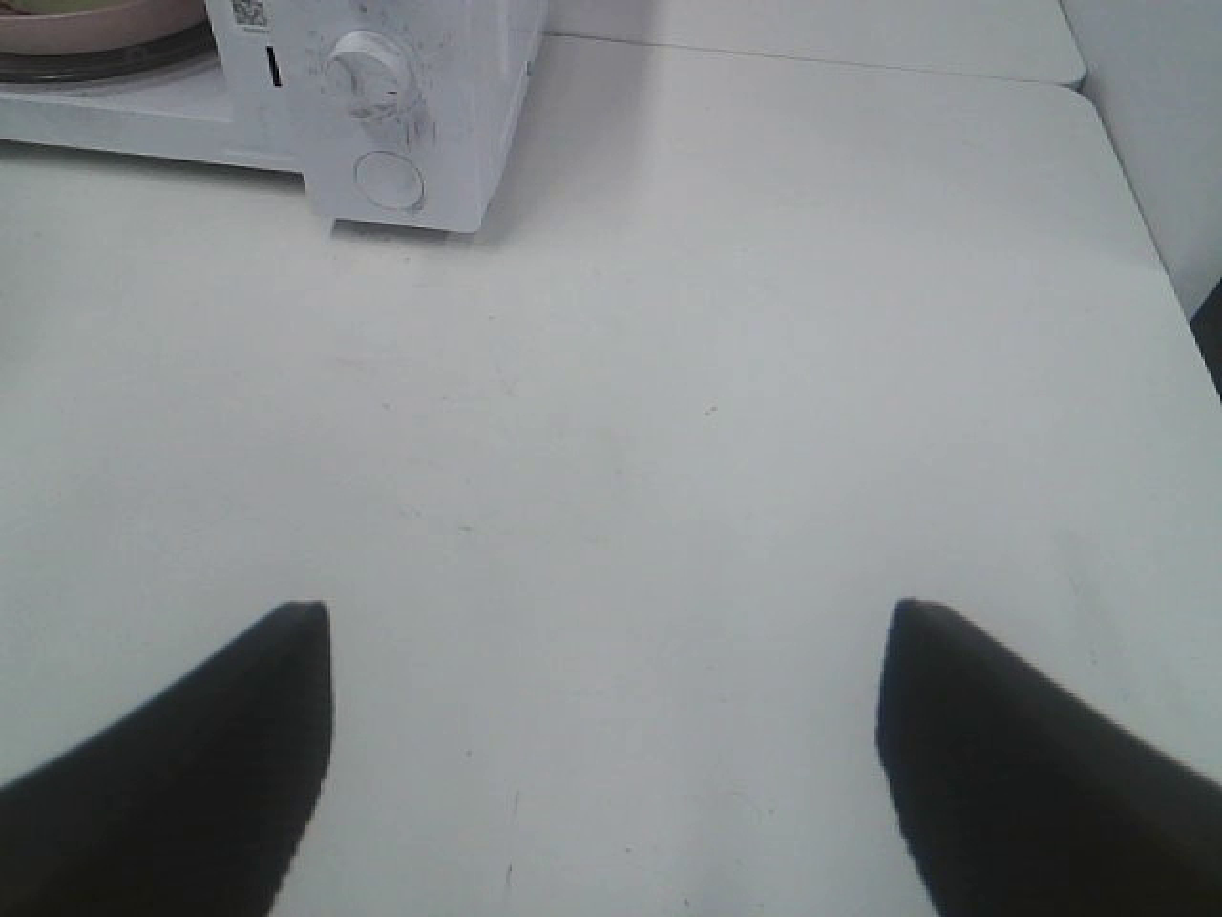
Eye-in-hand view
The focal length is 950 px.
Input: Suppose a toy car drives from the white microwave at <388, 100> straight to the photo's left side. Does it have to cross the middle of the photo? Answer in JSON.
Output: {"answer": "no"}
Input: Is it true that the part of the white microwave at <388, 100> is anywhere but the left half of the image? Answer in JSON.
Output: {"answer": "no"}
